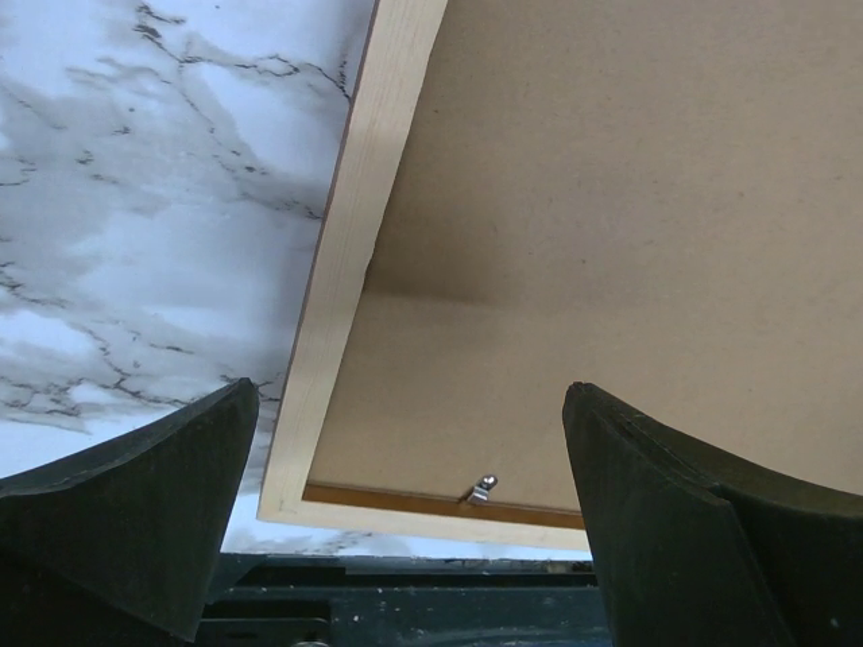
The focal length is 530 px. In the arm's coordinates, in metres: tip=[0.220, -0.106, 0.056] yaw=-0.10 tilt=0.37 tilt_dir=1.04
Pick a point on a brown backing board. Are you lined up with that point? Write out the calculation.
Brown backing board: pixel (625, 212)
Spot straight below the gripper: (398, 326)
Gap right in the picture ≈ 0.077 m
Gap up in the picture ≈ 0.036 m
Picture right, in the arm's axes = (cos(yaw), sin(yaw)) = (cos(-0.10), sin(-0.10)) = (0.995, -0.100)
Picture up, in the arm's axes = (-sin(yaw), cos(yaw)) = (0.100, 0.995)
Move = gap right × picture right + gap up × picture up = 0.077 × (0.995, -0.100) + 0.036 × (0.100, 0.995) = (0.080, 0.028) m
New position = tip + move = (0.220, -0.106) + (0.080, 0.028) = (0.300, -0.078) m
Length of the move = √(0.080² + 0.028²) = 0.085 m
Lined up (within 0.02 m)? 0.085 ≥ 0.02, so no
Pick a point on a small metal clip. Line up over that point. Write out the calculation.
Small metal clip: pixel (478, 495)
Spot straight below the gripper: (398, 326)
Gap right in the picture ≈ 0.030 m
Gap up in the picture ≈ -0.090 m
Picture right, in the arm's axes = (cos(yaw), sin(yaw)) = (cos(-0.10), sin(-0.10)) = (0.995, -0.100)
Picture up, in the arm's axes = (-sin(yaw), cos(yaw)) = (0.100, 0.995)
Move = gap right × picture right + gap up × picture up = 0.030 × (0.995, -0.100) + (-0.090) × (0.100, 0.995) = (0.021, -0.093) m
New position = tip + move = (0.220, -0.106) + (0.021, -0.093) = (0.241, -0.199) m
Length of the move = √(0.021² + (-0.093)²) = 0.095 m
Already lined up (within 0.02 m)? 0.095 ≥ 0.02, so no
